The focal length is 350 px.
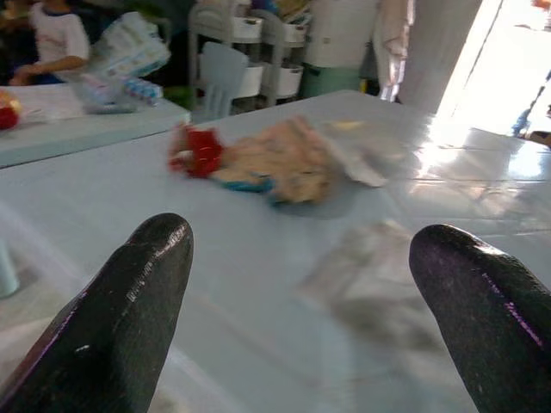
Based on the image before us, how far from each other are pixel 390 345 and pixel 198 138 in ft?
0.764

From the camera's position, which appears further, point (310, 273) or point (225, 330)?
point (310, 273)

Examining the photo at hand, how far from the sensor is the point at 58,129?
3.291 feet

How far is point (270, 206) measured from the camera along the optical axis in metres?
0.319

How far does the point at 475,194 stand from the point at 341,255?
0.244m

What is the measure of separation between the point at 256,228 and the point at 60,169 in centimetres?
19.0

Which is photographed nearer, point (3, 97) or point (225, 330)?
point (225, 330)

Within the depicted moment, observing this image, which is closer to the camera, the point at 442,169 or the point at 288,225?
the point at 288,225

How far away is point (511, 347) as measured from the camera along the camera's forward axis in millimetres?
63

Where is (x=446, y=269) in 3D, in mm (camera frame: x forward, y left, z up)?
(85, -40, -15)

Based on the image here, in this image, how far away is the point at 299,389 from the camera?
0.575 feet

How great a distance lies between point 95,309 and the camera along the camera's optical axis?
6.1 centimetres

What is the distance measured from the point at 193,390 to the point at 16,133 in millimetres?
1057

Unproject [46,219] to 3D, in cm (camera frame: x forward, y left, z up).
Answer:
(25.7, 17.2, -1.0)

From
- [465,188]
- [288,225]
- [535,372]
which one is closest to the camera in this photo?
[535,372]

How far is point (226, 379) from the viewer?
0.575 ft

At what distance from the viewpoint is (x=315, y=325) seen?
0.691ft

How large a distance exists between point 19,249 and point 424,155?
0.492 m

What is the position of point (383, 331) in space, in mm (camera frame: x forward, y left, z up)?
(212, -63, -76)

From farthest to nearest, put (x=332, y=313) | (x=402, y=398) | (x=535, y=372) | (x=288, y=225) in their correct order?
(x=288, y=225)
(x=332, y=313)
(x=402, y=398)
(x=535, y=372)

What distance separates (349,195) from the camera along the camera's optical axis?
35.8 cm

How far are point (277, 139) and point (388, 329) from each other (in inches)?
8.59

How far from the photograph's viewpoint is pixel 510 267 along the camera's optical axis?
0.240 feet
